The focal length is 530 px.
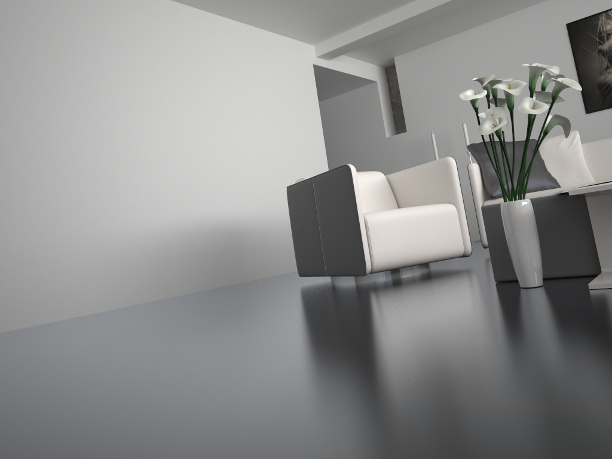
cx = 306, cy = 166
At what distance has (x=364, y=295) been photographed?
2354 mm

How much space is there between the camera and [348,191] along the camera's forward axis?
2.87 meters

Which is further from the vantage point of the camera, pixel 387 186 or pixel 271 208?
pixel 271 208

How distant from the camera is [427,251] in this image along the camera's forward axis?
2.96 m

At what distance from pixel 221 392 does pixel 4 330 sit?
8.65ft

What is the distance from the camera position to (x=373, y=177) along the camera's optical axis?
145 inches

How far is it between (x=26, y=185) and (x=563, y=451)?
3448mm

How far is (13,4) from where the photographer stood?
138 inches

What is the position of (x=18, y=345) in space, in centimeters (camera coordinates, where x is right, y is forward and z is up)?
(-127, 233, -79)

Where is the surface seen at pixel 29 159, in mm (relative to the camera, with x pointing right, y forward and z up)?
(-1783, 3394, 42)

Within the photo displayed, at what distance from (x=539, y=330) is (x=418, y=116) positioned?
571cm

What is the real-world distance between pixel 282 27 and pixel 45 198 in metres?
3.04

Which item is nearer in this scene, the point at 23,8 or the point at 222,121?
the point at 23,8

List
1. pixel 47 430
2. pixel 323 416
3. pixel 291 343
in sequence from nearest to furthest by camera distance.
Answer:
pixel 323 416, pixel 47 430, pixel 291 343

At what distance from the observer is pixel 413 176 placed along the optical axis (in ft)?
11.4

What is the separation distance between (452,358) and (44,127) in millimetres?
3252

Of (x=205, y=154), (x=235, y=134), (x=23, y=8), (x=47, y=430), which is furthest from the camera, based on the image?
(x=235, y=134)

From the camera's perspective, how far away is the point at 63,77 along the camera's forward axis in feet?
12.1

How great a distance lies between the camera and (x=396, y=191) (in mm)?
3655

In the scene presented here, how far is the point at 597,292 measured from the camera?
5.19 ft

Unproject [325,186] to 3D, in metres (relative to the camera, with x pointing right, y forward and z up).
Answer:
(0.11, 3.10, -0.12)

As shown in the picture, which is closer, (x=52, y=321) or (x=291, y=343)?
(x=291, y=343)

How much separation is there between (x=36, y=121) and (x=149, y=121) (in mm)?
880
